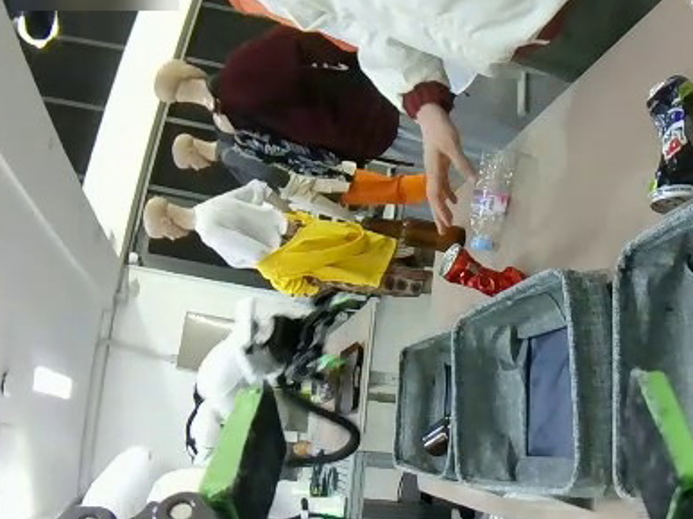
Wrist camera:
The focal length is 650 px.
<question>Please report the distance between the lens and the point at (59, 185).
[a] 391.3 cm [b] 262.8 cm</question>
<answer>a</answer>
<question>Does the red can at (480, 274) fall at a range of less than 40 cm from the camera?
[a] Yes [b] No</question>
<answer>b</answer>
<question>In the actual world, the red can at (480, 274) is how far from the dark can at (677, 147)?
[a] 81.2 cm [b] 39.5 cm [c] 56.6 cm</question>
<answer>b</answer>
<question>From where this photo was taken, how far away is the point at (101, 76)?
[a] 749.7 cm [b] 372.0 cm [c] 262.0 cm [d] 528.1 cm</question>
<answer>d</answer>
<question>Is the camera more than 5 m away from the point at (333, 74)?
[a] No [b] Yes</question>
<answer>a</answer>
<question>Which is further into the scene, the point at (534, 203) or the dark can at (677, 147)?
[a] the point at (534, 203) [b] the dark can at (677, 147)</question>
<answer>a</answer>
